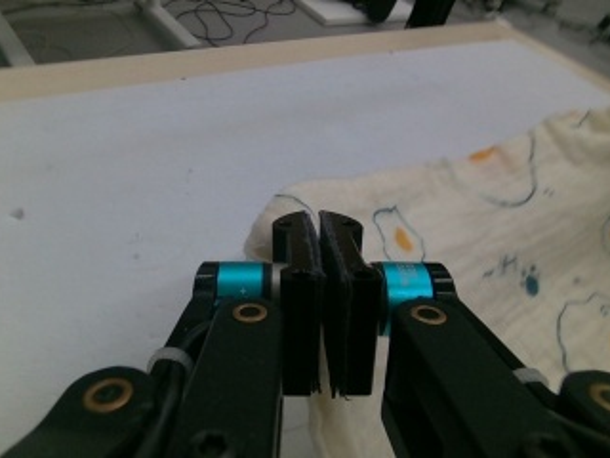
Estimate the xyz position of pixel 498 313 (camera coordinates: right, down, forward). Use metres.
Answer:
(0.087, 0.038, 0.194)

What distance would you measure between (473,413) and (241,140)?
222 mm

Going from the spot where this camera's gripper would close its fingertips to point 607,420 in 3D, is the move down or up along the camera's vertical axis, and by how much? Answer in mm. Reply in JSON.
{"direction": "down", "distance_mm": 16}

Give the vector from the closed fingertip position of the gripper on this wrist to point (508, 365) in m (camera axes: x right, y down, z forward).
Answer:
(0.031, 0.014, -0.048)

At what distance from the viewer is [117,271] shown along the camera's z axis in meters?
0.171

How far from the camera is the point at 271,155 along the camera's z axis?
0.814ft

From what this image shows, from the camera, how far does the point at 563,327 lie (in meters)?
0.204

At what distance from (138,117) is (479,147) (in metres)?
0.235

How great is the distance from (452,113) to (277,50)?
0.500ft

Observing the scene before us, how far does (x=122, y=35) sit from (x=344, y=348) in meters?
1.886

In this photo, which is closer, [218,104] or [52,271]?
[52,271]

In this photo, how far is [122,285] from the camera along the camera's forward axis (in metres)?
0.168

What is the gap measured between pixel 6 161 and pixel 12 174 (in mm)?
12

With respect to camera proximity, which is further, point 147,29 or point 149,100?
point 147,29

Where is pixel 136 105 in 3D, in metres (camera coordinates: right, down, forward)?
(-0.106, -0.077, 0.252)

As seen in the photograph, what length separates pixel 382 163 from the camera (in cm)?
26.8

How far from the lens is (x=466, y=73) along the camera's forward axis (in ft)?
1.289

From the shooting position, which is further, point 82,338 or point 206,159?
point 206,159

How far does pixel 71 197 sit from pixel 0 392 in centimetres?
9.4

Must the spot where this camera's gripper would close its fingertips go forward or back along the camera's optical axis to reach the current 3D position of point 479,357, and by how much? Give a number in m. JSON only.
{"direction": "back", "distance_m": 0.051}

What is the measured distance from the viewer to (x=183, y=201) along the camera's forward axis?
0.208 metres

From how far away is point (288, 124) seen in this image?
273 millimetres

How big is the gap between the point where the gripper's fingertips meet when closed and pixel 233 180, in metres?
0.124

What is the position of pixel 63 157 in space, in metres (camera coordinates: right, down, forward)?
(-0.127, -0.038, 0.208)

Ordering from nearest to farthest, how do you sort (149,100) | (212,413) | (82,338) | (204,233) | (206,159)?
(212,413) → (82,338) → (204,233) → (206,159) → (149,100)

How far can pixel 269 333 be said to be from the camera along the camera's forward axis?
0.215ft

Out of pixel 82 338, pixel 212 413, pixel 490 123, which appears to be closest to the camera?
pixel 212 413
